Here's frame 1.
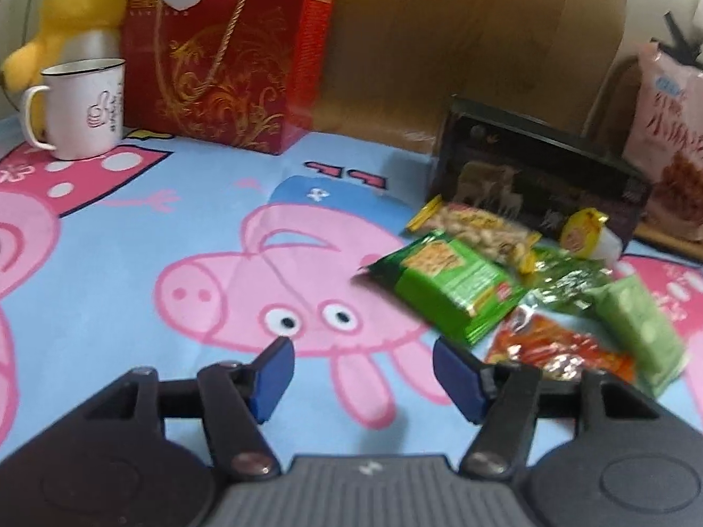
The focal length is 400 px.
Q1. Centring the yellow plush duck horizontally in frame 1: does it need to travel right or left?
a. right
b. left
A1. a

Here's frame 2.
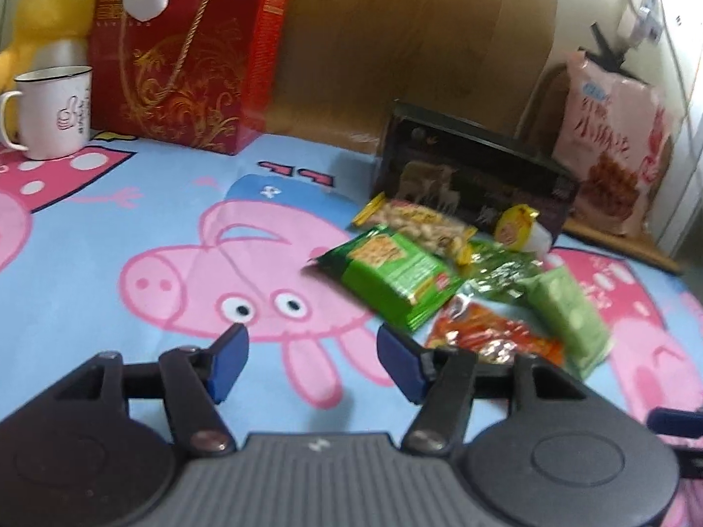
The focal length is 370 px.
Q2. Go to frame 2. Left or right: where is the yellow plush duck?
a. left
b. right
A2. a

